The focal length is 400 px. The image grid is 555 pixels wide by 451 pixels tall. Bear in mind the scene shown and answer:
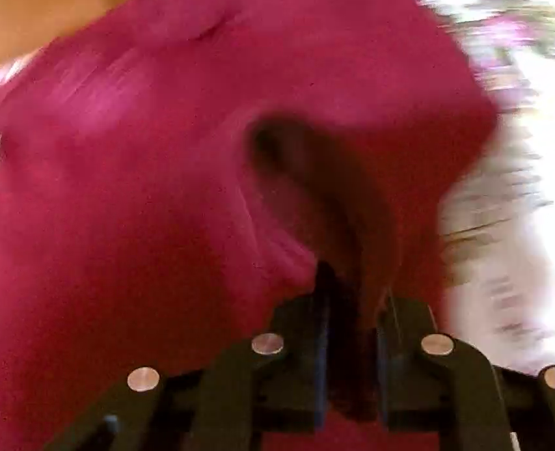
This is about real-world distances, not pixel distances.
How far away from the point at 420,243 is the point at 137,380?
0.17 metres

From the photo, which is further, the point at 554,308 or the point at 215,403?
the point at 554,308

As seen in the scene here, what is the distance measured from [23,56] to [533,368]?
724 mm

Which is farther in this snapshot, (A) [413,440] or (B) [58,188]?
(B) [58,188]

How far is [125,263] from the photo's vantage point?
0.785ft

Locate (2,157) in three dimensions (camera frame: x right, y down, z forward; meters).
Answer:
(-0.268, -0.053, 0.320)

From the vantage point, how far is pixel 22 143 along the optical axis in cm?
31.9

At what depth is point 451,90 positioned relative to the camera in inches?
9.92

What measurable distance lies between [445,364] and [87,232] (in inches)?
9.71

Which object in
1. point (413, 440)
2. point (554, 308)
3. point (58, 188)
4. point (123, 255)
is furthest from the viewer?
point (58, 188)

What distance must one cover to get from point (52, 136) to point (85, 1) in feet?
0.92

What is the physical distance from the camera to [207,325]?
0.690 feet

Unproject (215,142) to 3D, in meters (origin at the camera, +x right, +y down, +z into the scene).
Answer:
(-0.043, -0.055, 0.269)

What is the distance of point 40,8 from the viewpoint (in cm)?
45.2

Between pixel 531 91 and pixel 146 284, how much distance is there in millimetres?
317

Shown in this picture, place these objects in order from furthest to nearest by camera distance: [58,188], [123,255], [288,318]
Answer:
[58,188], [123,255], [288,318]

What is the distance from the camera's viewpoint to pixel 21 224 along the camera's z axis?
27.6 centimetres

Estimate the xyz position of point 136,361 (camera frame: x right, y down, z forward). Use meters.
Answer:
(-0.081, 0.078, 0.211)

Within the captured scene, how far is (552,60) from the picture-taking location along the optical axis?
0.913ft

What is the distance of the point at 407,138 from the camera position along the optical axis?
0.792 feet

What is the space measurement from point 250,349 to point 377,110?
211mm

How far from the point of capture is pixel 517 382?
0.07 metres
